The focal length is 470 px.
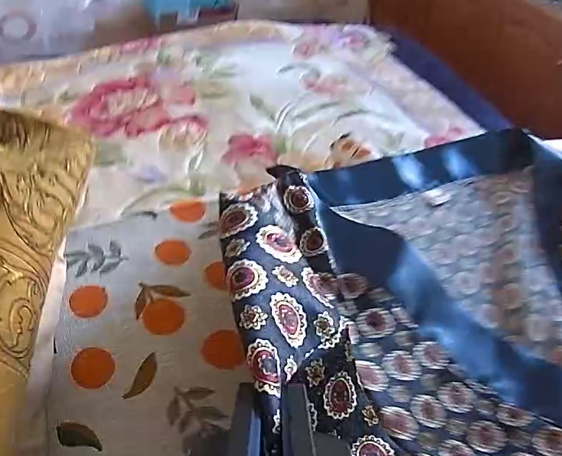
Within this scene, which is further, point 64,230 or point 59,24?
point 59,24

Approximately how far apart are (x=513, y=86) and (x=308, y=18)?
36.98 inches

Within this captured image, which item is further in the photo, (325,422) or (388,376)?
(388,376)

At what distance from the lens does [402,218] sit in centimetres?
27.7

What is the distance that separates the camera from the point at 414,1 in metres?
1.75

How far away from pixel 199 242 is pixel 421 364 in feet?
0.42

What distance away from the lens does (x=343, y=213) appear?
10.80 inches

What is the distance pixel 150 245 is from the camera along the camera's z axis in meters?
0.24

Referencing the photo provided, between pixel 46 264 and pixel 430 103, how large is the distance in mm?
992

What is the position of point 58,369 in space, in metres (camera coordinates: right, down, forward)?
(-0.098, 0.060, 0.183)

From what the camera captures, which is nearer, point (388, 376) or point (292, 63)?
point (388, 376)

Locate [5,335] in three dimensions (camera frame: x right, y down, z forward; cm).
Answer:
(-9.2, 3.4, 13.4)

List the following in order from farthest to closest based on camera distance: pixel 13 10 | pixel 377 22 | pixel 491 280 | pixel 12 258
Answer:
pixel 377 22, pixel 13 10, pixel 491 280, pixel 12 258

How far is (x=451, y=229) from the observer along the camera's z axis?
0.27m

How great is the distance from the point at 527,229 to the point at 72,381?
27.7 centimetres

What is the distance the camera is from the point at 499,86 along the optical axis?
148.2 cm

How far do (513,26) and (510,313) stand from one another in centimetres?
150.7

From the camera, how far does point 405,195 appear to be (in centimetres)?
29.6

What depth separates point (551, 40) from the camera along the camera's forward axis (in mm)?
1236

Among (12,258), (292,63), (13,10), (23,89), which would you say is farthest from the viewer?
(13,10)

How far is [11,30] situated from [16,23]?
3.2 centimetres

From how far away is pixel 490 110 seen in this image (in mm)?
1037

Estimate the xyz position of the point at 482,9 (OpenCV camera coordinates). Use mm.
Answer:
(718, -804, 1453)
